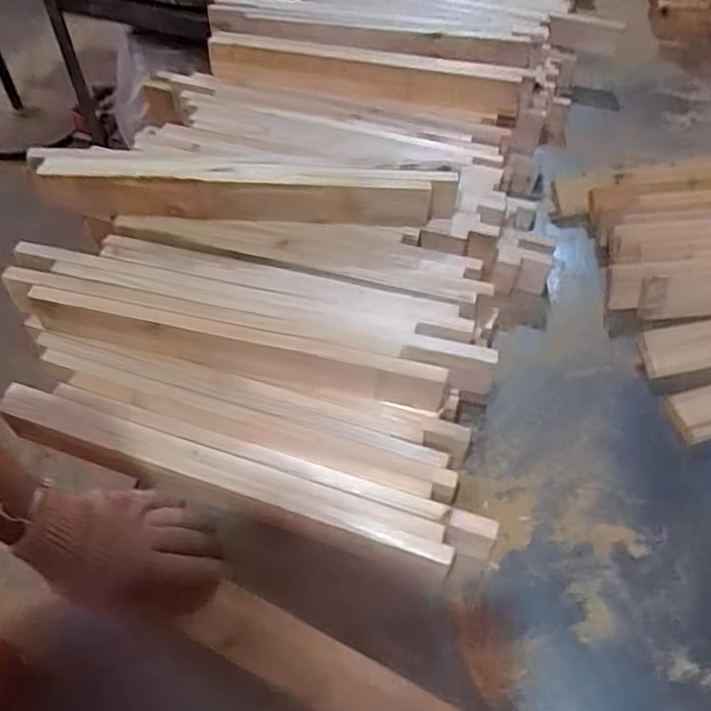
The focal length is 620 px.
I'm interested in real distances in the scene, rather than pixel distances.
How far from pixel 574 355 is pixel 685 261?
22.1 cm

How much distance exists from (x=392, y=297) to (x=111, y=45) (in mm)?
2199

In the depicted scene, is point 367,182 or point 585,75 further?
point 585,75

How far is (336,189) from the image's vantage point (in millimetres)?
746

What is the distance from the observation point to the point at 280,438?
0.661 meters

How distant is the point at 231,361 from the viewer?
69.4cm

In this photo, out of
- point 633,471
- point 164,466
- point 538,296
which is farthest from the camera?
point 538,296

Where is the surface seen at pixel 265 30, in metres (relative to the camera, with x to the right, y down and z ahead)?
(-0.148, -0.534, 1.012)

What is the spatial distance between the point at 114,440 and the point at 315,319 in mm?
249

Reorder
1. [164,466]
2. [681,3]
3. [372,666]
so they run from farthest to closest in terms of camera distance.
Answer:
[681,3]
[164,466]
[372,666]

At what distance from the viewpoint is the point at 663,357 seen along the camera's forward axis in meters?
0.808

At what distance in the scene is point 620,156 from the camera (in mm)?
1061

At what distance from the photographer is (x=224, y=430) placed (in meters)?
0.664

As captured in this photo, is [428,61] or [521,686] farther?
[428,61]

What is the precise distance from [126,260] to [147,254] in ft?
0.082

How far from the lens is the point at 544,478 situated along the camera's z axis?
0.701 metres

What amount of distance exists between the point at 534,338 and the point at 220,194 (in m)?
0.455

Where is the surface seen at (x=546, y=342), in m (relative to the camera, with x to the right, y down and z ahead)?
(0.261, -0.018, 0.844)

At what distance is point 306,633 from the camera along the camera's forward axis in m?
0.577

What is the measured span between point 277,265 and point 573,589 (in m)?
0.482

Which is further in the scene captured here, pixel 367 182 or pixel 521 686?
pixel 367 182

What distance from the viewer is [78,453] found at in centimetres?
68.5

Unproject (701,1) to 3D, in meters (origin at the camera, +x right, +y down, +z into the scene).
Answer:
(0.787, -0.807, 1.401)
